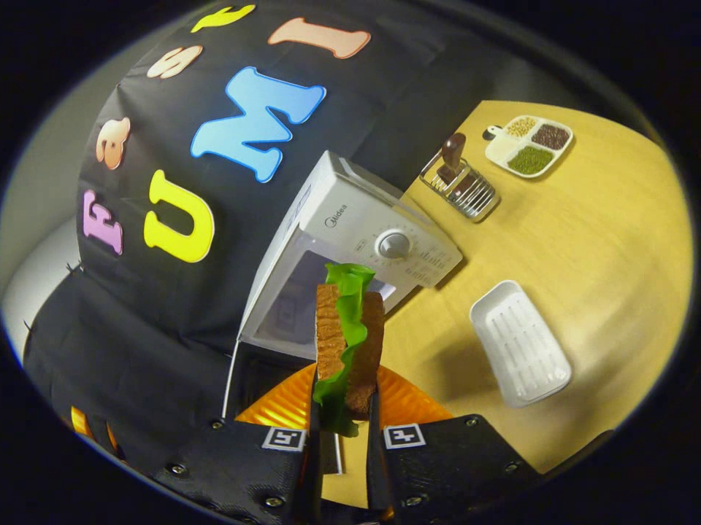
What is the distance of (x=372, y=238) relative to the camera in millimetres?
286

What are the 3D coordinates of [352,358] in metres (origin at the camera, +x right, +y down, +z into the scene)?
(0.001, 0.052, 0.103)

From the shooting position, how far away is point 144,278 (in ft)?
2.241

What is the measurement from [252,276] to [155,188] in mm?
494

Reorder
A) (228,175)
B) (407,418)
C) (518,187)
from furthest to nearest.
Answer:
(228,175) > (518,187) > (407,418)

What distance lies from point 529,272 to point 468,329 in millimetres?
124

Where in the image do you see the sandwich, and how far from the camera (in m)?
(347, 343), 0.102 m

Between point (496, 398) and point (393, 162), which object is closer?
point (496, 398)

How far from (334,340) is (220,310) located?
33.77 inches

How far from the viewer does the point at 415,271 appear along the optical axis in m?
0.332

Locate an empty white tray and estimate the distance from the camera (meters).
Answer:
(521, 343), 0.203 meters

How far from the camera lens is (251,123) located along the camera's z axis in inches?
18.40

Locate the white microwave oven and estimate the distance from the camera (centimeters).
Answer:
(355, 247), 29.3 centimeters

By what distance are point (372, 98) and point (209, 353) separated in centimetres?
115.7

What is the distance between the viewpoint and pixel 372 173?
507 mm

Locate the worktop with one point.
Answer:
[604, 240]

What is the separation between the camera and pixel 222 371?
0.771m

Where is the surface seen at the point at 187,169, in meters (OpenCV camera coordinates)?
(-0.476, -0.316, 0.510)

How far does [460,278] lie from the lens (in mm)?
342

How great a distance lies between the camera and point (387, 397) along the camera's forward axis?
8.9 cm

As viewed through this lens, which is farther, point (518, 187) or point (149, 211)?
point (149, 211)
